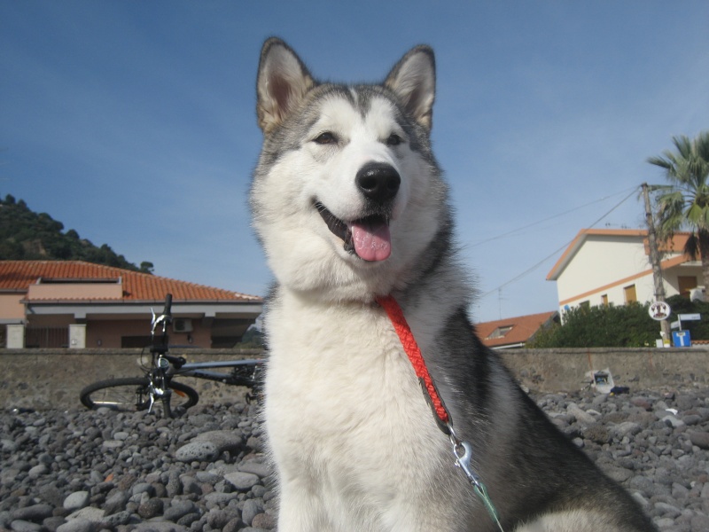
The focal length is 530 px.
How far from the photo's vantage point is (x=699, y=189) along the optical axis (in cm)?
2373

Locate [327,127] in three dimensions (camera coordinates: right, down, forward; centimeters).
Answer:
(-14, -71, 274)

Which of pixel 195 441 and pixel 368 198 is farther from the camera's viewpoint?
pixel 195 441

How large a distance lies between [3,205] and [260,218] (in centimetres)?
8417

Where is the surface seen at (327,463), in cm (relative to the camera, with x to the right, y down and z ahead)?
(-11, 78, 209)

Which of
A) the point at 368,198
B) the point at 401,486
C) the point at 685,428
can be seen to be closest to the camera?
the point at 401,486

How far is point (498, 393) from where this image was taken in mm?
2506

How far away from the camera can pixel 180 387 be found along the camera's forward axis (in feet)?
26.1

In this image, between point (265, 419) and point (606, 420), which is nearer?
point (265, 419)

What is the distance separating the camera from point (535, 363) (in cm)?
1034

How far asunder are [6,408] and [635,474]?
855 centimetres

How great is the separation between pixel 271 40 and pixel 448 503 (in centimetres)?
251

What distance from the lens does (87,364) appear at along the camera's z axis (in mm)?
8648

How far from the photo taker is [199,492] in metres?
4.18

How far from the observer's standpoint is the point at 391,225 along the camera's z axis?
2.45 metres

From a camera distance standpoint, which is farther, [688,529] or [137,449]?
[137,449]

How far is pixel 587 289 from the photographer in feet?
133

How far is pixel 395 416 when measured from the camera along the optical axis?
2.03 m

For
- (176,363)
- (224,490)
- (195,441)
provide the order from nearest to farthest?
(224,490) → (195,441) → (176,363)

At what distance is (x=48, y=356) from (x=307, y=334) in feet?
25.9

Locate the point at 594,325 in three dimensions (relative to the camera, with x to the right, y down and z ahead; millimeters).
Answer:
(10909, 2722, 24172)

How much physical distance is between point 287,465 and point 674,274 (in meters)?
37.6

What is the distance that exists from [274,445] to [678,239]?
128 feet
